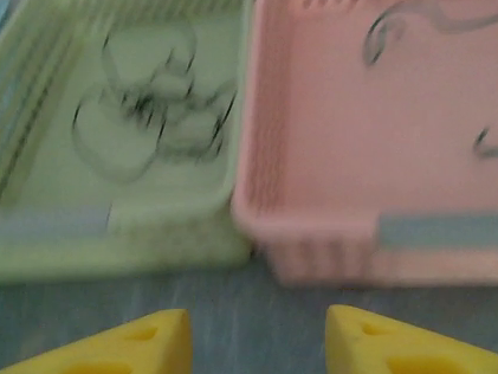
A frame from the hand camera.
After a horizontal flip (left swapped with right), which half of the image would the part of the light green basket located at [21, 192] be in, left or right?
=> right
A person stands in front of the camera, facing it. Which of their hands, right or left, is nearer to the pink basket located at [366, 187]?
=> left
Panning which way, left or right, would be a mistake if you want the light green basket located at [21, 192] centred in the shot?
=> right
